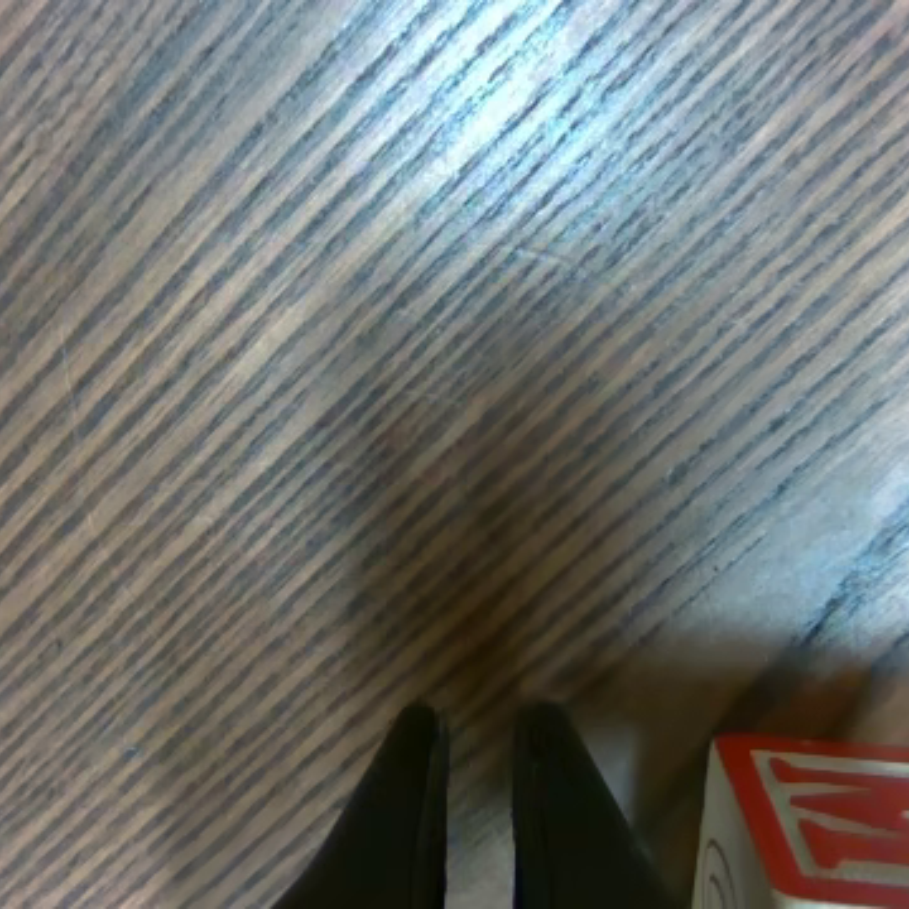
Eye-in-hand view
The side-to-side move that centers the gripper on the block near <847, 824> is 0.039 m right.
